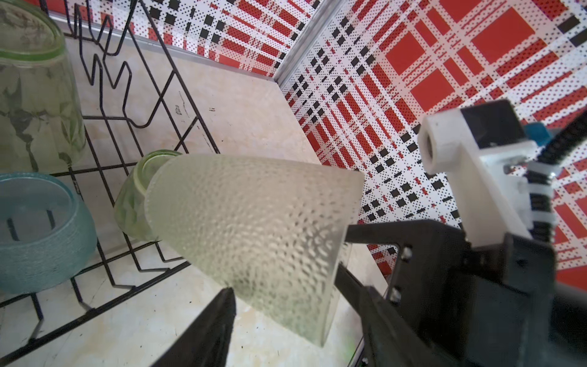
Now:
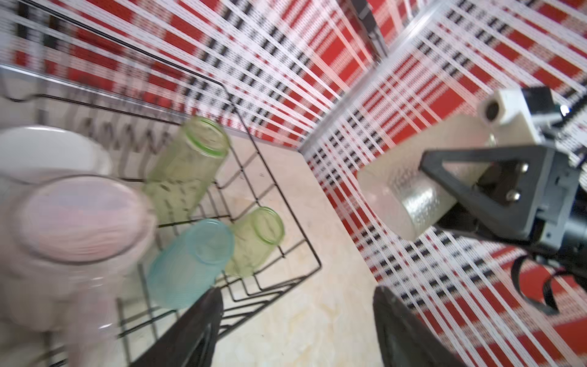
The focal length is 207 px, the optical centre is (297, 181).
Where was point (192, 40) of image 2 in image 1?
out of view
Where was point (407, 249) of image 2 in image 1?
[393, 193]
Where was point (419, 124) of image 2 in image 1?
[424, 33]
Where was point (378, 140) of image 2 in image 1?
[369, 60]
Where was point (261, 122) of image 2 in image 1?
[215, 38]
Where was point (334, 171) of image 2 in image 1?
[316, 104]
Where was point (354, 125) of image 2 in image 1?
[341, 40]
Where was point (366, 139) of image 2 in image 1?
[354, 60]
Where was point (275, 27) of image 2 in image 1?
out of view
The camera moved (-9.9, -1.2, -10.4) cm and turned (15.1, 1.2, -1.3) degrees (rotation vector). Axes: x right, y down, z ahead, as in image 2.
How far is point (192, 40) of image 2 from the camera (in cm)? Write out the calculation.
Same point in image 1: out of view, so can't triangulate
Estimated depth ≈ 44.4 cm
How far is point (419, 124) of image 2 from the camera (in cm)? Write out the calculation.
Same point in image 1: (424, 33)
Lens distortion: small, but non-square pixels can throw off triangulation
Estimated depth ≈ 67.3 cm
